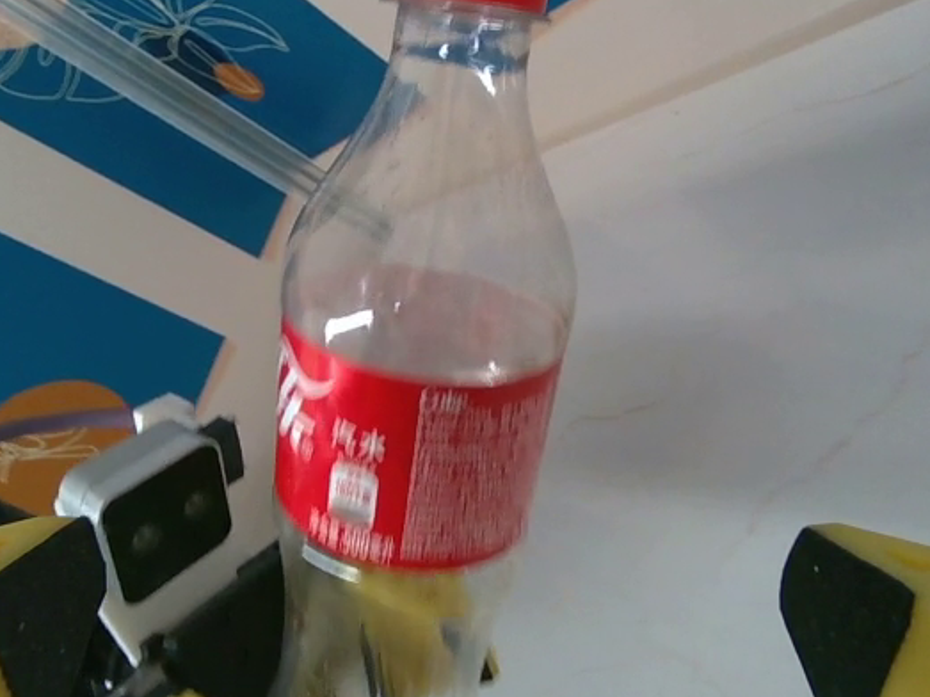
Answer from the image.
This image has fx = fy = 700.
Does the gripper undershoot the bottle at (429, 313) with its fingertips when it advances 80 mm in its pointing direction?
a) Yes b) No
b
If the goal is to close the gap to the bottle, should the gripper travel up or down in the image?
a) up b) down
a
